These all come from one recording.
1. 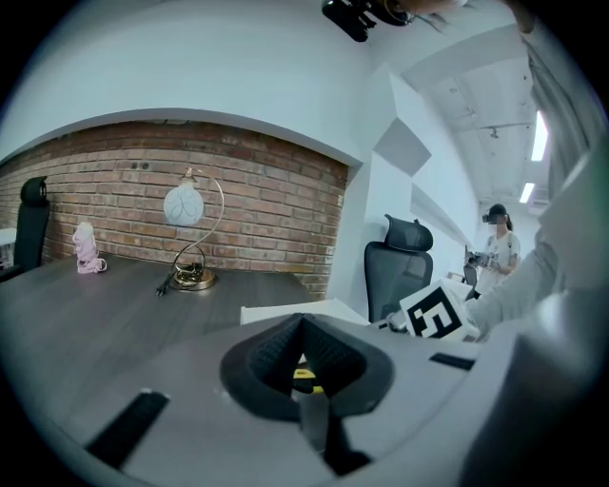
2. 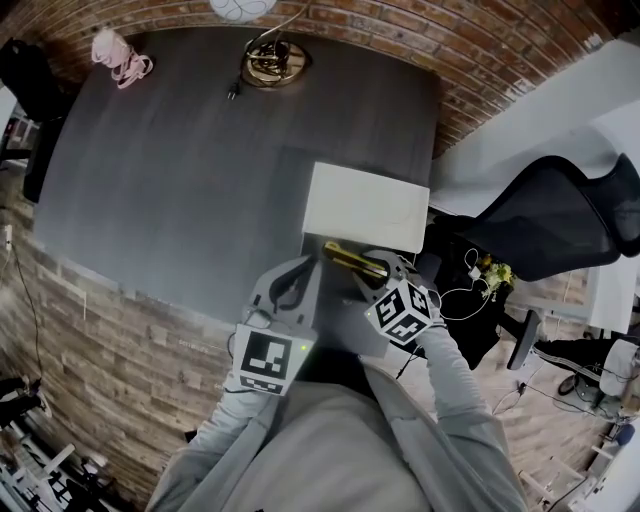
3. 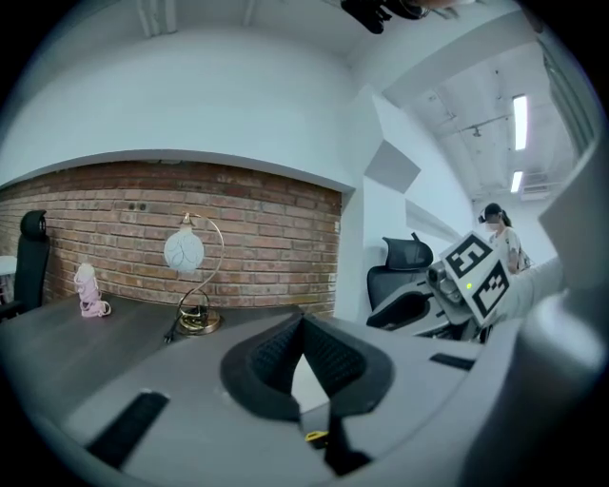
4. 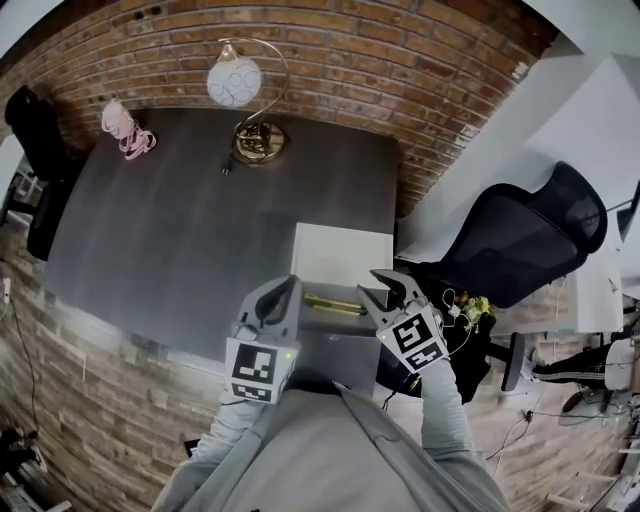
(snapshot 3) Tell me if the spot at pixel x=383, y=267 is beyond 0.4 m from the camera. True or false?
true
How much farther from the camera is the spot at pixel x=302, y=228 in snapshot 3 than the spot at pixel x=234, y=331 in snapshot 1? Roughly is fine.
0.69 m
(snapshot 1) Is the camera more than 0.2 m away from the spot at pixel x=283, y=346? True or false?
false
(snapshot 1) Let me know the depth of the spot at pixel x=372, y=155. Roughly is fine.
approx. 0.63 m
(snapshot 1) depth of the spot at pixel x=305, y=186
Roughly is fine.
approx. 0.73 m
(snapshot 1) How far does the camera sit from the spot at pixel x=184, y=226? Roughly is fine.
approx. 0.53 m
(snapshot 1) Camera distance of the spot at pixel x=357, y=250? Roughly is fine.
approx. 0.68 m
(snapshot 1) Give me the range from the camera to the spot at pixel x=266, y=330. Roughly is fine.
approx. 0.07 m
